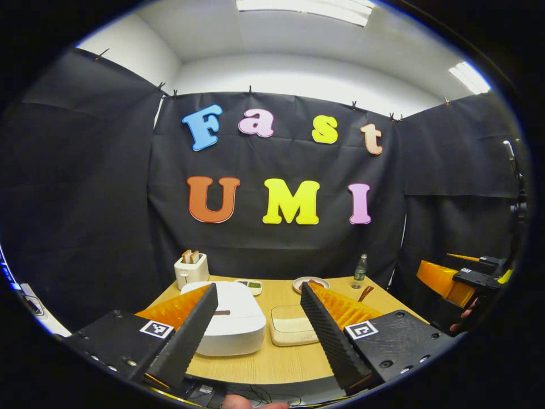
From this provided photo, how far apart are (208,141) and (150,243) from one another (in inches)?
31.32

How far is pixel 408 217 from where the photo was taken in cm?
98.9

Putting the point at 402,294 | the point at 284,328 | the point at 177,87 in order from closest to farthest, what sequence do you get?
the point at 284,328 → the point at 402,294 → the point at 177,87

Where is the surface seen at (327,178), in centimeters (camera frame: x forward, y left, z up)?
(109.0, -34.4, 18.9)

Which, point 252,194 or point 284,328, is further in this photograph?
point 252,194

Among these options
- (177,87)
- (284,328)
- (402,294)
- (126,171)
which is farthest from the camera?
(177,87)

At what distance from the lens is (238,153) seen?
3.409ft

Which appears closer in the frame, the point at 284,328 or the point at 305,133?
the point at 284,328

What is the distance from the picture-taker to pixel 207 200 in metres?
1.009

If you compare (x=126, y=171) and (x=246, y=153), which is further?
(x=246, y=153)

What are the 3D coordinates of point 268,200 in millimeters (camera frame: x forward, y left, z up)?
(1060, 21, 25)

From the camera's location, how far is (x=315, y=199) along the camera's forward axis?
3.574ft

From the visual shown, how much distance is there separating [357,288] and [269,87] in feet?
5.142

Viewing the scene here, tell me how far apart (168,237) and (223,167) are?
593mm

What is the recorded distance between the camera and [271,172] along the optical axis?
106.5 cm

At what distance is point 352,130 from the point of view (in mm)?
1071

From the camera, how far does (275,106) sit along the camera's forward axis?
1.062m

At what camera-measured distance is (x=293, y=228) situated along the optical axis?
107.3 centimetres

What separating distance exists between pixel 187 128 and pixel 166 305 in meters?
1.211

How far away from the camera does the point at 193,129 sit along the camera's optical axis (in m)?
0.996

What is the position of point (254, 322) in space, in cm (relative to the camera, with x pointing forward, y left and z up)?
(32.0, 3.9, -29.6)

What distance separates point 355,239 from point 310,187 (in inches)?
18.64

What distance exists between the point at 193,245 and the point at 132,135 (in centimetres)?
83.0
